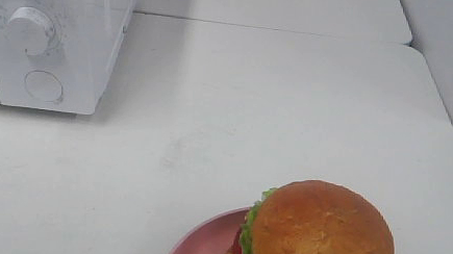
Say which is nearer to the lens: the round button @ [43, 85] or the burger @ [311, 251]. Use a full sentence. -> Between the round button @ [43, 85] and the burger @ [311, 251], the one that comes first in depth is the burger.
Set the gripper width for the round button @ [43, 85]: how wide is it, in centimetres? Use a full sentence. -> Side to side, the width of the round button @ [43, 85] is about 3.4 centimetres.
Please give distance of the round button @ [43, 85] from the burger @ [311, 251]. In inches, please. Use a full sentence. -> The round button @ [43, 85] and the burger @ [311, 251] are 12.5 inches apart.
